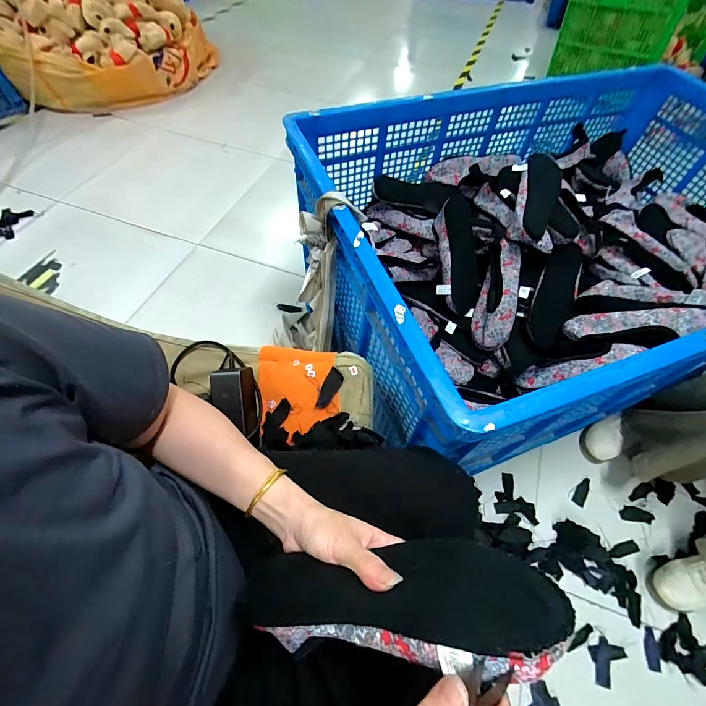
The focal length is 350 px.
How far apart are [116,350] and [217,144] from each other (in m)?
1.721

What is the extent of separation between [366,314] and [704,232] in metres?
0.994

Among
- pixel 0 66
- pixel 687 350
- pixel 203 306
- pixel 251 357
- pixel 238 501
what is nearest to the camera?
pixel 238 501

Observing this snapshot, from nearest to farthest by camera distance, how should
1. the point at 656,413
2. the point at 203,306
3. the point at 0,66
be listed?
the point at 656,413 < the point at 203,306 < the point at 0,66

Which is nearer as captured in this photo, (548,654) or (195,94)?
(548,654)

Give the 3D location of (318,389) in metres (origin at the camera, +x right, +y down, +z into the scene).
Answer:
(-0.051, 0.053, 0.512)

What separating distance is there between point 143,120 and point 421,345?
2165mm

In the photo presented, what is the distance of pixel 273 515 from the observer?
13.38 inches

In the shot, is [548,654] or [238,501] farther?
[238,501]

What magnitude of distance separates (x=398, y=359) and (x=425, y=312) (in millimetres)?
350

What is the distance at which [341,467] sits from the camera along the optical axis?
1.335 ft

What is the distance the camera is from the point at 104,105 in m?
1.764

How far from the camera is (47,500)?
0.194 metres

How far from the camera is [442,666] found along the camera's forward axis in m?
0.214

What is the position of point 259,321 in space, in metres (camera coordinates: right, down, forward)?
(-0.350, -0.117, 1.326)

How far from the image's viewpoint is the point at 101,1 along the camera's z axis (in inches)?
69.46

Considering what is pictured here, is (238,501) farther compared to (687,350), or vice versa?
(687,350)

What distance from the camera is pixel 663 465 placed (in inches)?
28.65

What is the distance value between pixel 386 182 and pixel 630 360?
66.0 centimetres

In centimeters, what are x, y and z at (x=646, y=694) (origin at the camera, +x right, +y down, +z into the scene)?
(55.5, 64.7, 65.9)

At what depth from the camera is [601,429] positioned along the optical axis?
89.3 centimetres

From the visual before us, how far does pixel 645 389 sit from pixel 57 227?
180.8 centimetres

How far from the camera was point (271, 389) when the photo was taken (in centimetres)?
54.8
